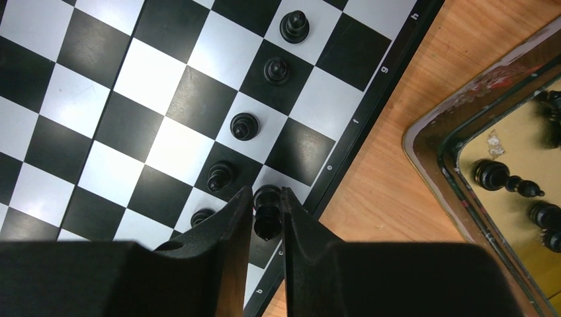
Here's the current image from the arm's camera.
the board @ x=131, y=74 left/right from fingers: Left 3.0 in.
the board @ x=131, y=74 approach-axis distance ahead of gripper: 2.2 in.
